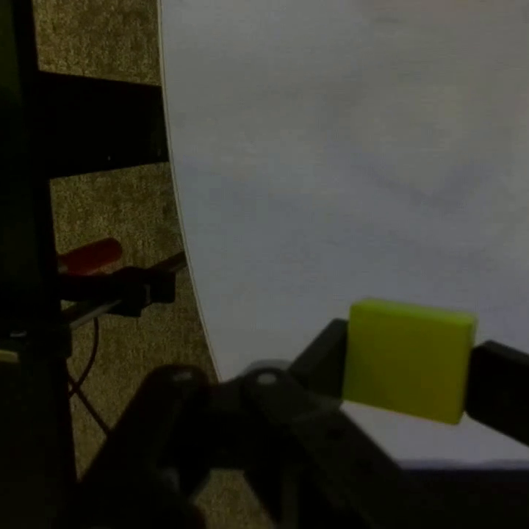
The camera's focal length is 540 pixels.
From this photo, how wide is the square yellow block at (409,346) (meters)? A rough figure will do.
I'd estimate 0.03 m.

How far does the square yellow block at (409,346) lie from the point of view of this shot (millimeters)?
It's about 143 mm away.

